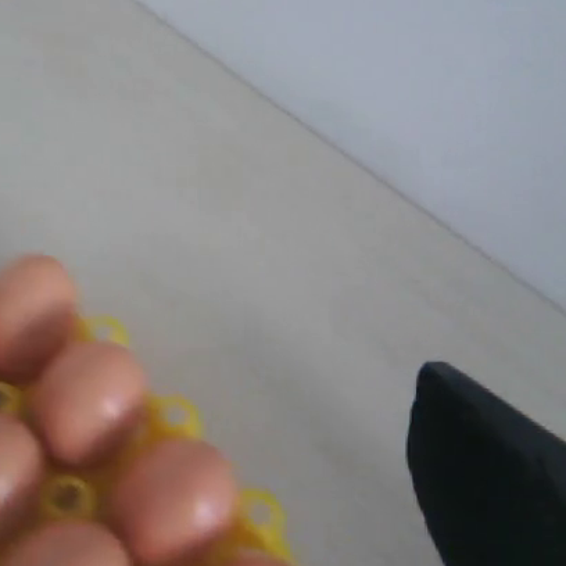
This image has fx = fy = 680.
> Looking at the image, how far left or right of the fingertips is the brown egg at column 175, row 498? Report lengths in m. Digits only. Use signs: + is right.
-0.005
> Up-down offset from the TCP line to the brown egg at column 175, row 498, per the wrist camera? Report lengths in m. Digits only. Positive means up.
-0.086
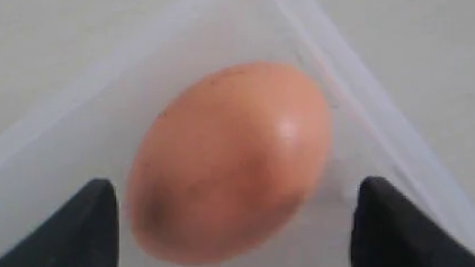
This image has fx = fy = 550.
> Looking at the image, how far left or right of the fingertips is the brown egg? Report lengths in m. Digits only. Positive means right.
-0.001
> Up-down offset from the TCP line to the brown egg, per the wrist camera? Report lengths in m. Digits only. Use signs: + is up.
+0.004
